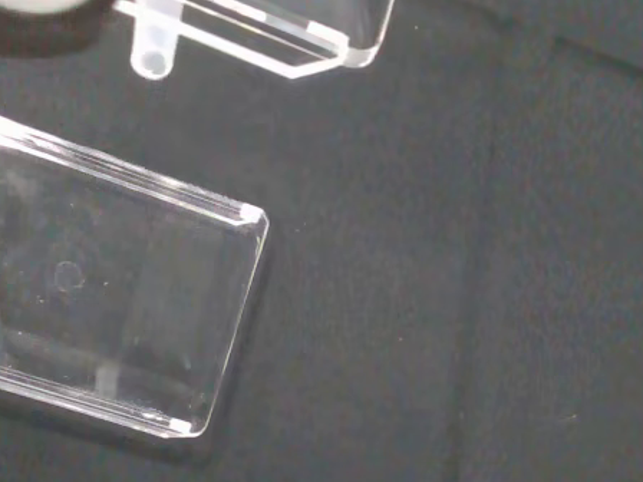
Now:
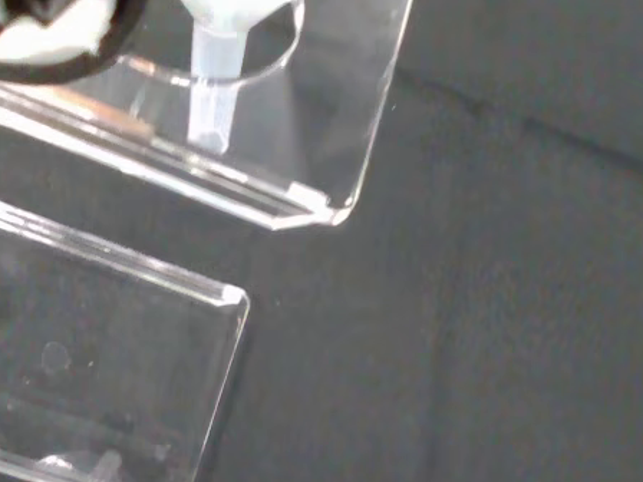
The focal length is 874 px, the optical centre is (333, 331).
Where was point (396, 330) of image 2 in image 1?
[422, 255]
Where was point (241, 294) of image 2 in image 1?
[260, 213]
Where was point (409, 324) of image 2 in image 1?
[436, 249]
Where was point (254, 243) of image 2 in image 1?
[272, 167]
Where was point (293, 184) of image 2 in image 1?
[312, 23]
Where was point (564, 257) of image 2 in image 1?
[598, 181]
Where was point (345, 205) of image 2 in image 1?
[369, 47]
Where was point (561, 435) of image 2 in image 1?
[596, 363]
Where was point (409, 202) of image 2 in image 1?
[435, 124]
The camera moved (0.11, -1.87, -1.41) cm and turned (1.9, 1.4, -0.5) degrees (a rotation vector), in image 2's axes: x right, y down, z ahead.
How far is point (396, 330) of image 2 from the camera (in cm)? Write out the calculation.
In image 1: (422, 255)
Lens distortion: small
Corrected for the turn = (422, 255) rotated by (-1.9, -1.4, 0.5) degrees = (401, 285)
Shift in y = 285 − 330 = -45 px
Pixels from centre = 285 − 331 = -46 px
Depth = (focal length × move down − pixels from centre × move ahead) / shift = (874 × (-1.87) − (-46) × (-1.41)) / (-45) = (-1634.38 − 64.86) / (-45) = -1699.24 / (-45) = 37.8 cm
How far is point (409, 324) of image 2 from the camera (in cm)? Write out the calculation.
In image 1: (436, 249)
Lens distortion: small
Corrected for the turn = (436, 249) rotated by (-1.9, -1.4, 0.5) degrees = (415, 279)
Shift in y = 279 − 324 = -45 px
Pixels from centre = 279 − 331 = -52 px
Depth = (focal length × move down − pixels from centre × move ahead) / shift = (874 × (-1.87) − (-52) × (-1.41)) / (-45) = (-1634.38 − 73.32) / (-45) = -1707.7 / (-45) = 37.9 cm
